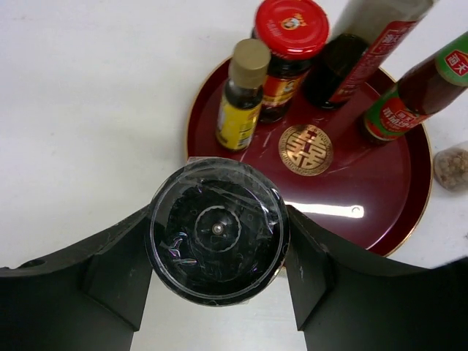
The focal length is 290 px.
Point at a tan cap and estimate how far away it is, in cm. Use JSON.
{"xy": [251, 56], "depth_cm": 20.9}
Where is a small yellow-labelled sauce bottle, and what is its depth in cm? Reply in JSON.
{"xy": [243, 91], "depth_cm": 23.6}
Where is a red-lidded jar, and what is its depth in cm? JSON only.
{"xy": [293, 28], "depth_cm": 24.0}
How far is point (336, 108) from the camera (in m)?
0.368
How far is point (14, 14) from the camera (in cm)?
38.0
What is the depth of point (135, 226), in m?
0.113
